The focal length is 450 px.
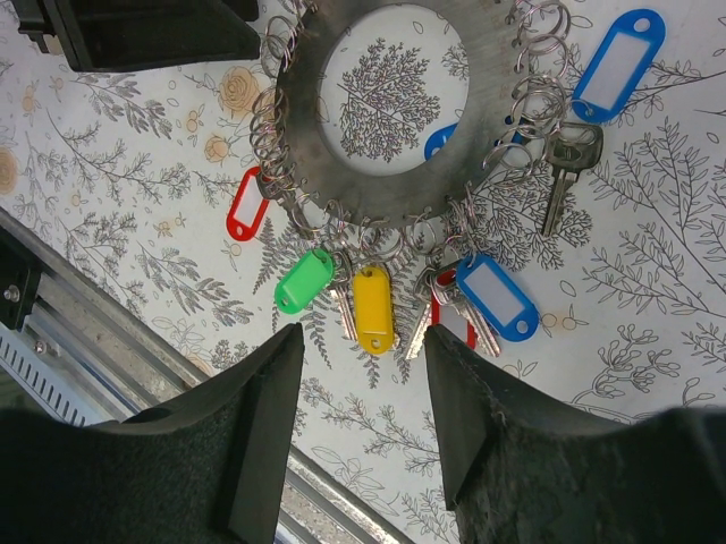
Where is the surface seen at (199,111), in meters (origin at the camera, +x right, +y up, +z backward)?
(-0.109, 0.108, -0.286)

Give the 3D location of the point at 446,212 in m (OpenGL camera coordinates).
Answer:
(0.040, 0.033, -0.225)

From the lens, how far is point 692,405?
193 mm

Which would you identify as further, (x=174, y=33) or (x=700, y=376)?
(x=174, y=33)

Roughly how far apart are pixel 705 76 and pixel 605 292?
0.10 meters

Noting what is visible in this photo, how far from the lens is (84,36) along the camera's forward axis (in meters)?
0.20

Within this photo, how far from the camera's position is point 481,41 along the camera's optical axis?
21.0cm

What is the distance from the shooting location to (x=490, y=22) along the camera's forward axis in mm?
206

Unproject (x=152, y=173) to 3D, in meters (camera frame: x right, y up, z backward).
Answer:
(-0.149, 0.072, -0.308)

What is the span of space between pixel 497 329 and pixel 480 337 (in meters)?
0.01

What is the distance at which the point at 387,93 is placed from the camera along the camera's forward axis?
0.23m

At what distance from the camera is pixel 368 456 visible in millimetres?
261

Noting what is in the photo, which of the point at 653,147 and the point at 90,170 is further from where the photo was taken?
the point at 90,170

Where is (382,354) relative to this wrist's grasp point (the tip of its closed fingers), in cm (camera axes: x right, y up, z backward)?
(1.0, -2.5, -10.2)

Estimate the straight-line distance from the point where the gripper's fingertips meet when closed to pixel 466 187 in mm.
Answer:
101

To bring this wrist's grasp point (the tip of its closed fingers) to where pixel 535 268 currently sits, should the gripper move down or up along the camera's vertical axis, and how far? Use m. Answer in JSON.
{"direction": "up", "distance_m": 0.023}

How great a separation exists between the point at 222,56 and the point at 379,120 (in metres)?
0.09

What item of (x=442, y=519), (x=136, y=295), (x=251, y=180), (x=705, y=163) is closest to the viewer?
(x=705, y=163)

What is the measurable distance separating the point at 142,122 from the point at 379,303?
0.703 feet

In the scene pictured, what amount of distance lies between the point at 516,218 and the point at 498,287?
0.04 metres

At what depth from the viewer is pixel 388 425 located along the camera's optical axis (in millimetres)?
254

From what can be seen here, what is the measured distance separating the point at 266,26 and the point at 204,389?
0.796ft

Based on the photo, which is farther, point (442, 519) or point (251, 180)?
point (251, 180)

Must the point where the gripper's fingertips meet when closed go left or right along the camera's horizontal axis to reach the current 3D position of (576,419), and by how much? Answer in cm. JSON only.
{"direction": "right", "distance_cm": 3.5}

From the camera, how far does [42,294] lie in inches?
14.58

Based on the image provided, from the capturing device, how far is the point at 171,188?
0.30m

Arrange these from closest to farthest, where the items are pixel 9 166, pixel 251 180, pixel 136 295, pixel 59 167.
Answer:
1. pixel 251 180
2. pixel 136 295
3. pixel 59 167
4. pixel 9 166
